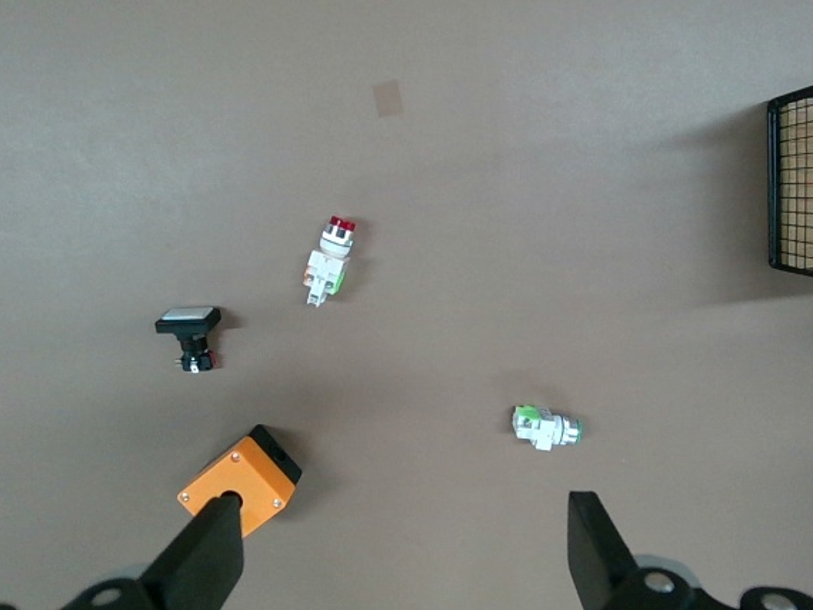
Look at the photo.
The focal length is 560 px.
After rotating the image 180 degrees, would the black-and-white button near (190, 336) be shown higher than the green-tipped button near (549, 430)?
no
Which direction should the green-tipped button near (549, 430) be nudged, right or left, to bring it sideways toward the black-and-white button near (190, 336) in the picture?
left
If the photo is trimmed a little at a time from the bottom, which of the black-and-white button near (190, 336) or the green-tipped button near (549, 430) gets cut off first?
the green-tipped button
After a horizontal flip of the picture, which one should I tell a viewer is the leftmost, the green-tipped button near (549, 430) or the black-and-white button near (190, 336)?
the green-tipped button
